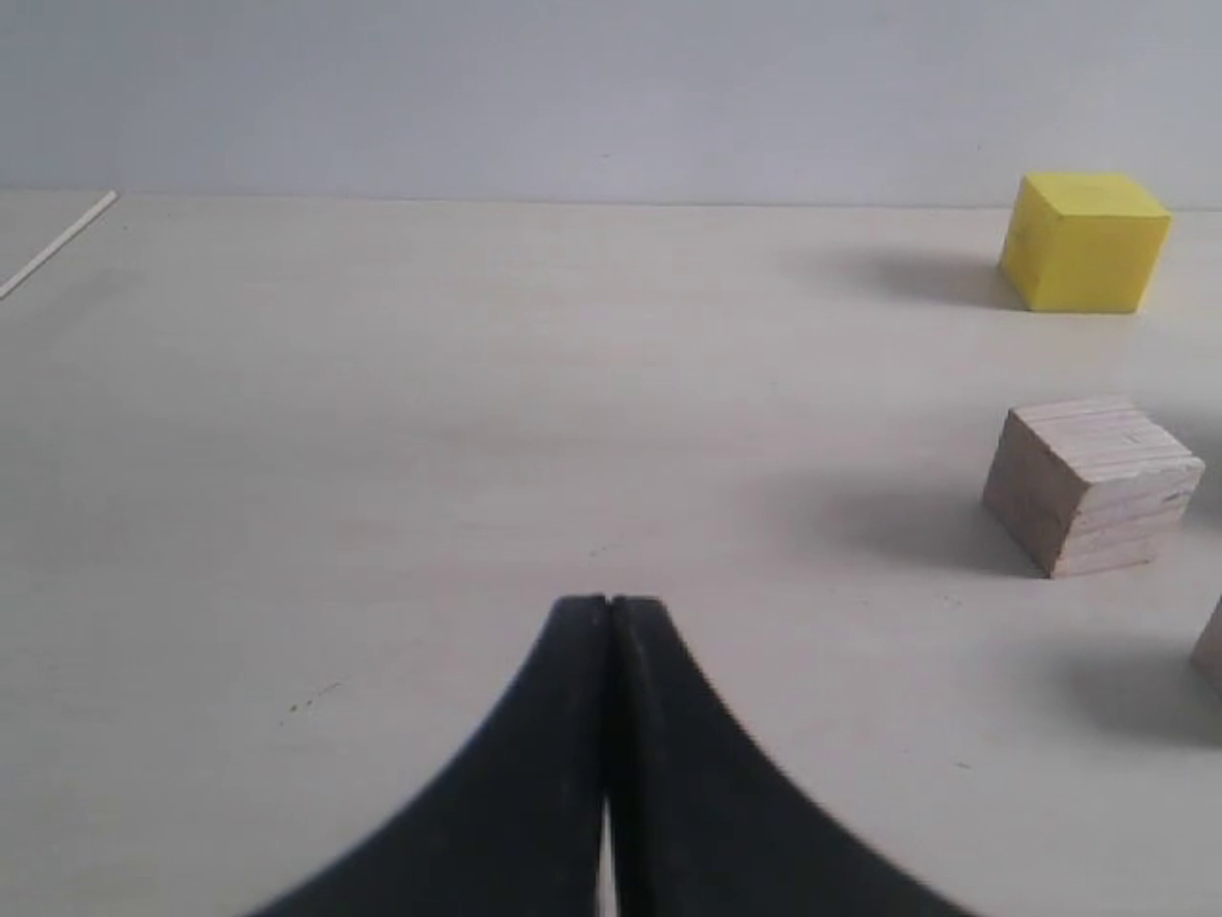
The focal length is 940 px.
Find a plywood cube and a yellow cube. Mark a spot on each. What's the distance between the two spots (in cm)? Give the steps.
Plywood cube: at (1093, 486), depth ≈ 34.0 cm
Yellow cube: at (1089, 234), depth ≈ 50.6 cm
Difference across the image ≈ 14.8 cm
Depth difference = 50.6 - 34.0 = 16.6 cm
Straight-line distance = sqrt(difference across the image^2 + depth difference^2) = sqrt(14.8^2 + 16.6^2) = 22.2 cm
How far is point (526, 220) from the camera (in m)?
0.640
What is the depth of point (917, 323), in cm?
53.0
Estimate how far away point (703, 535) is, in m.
0.388
